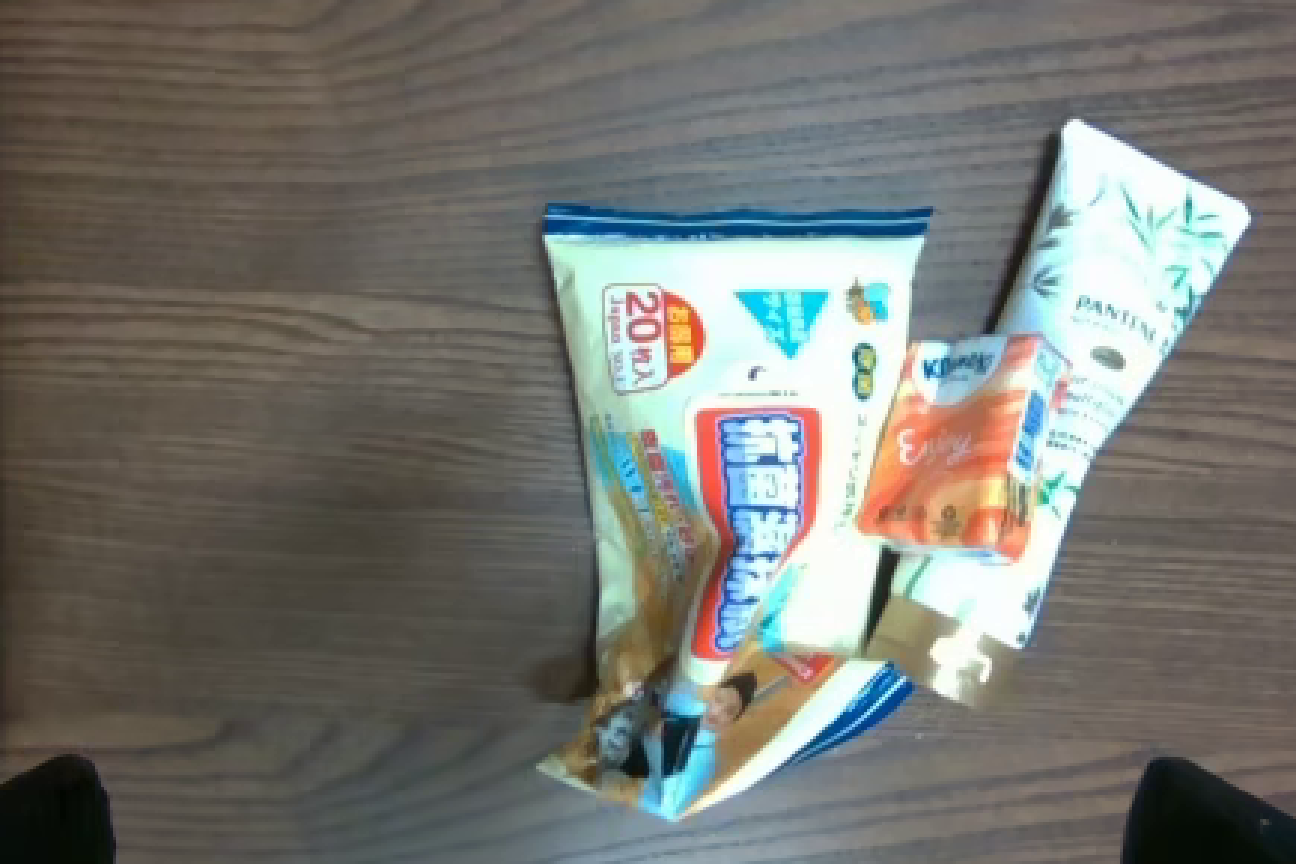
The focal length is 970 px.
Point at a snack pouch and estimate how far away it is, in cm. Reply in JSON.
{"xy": [737, 305], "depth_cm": 32.8}
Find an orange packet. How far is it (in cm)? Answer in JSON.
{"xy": [948, 499], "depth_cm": 32.8}
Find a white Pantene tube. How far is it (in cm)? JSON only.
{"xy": [1136, 233], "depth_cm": 34.2}
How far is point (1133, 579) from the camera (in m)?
0.371
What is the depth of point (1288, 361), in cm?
36.8
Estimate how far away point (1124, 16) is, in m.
0.361
